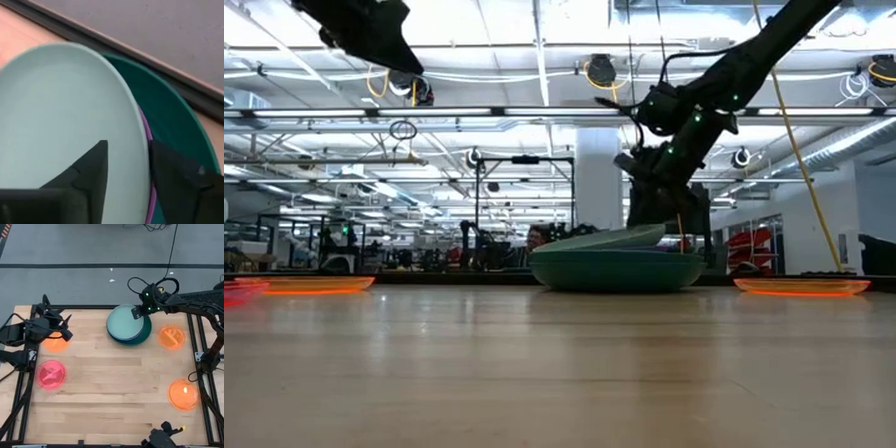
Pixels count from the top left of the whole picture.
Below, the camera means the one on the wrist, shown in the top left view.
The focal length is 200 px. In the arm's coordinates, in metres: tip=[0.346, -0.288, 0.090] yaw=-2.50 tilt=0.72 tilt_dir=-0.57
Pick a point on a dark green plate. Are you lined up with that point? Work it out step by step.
Dark green plate: at (176, 118)
Spot straight below the gripper: (147, 161)
Offset right in the image ≈ 0.029 m
Offset up in the image ≈ 0.034 m
Image right, in the arm's axes = (cos(yaw), sin(yaw)) = (cos(-2.50), sin(-2.50)) = (-0.801, -0.598)
Image up, in the arm's axes = (-sin(yaw), cos(yaw)) = (0.598, -0.801)
Move = offset right × image right + offset up × image up = 0.029 × (-0.801, -0.598) + 0.034 × (0.598, -0.801) = (-0.003, -0.045) m
Goal = tip + move = (0.346, -0.288) + (-0.003, -0.045) = (0.343, -0.333) m
Length of the move = √((-0.003)² + (-0.045)²) = 0.045 m
Lined up (within 0.02 m)? 0.045 ≥ 0.02, so no
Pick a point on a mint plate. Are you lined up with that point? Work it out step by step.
Mint plate: at (46, 118)
Spot straight below the gripper: (147, 161)
Offset right in the image ≈ -0.081 m
Offset up in the image ≈ 0.035 m
Image right, in the arm's axes = (cos(yaw), sin(yaw)) = (cos(-2.50), sin(-2.50)) = (-0.801, -0.598)
Image up, in the arm's axes = (-sin(yaw), cos(yaw)) = (0.598, -0.801)
Move = offset right × image right + offset up × image up = -0.081 × (-0.801, -0.598) + 0.035 × (0.598, -0.801) = (0.086, 0.020) m
Goal = tip + move = (0.346, -0.288) + (0.086, 0.020) = (0.432, -0.268) m
Length of the move = √(0.086² + 0.020²) = 0.088 m
Lined up (within 0.02 m)? 0.088 ≥ 0.02, so no
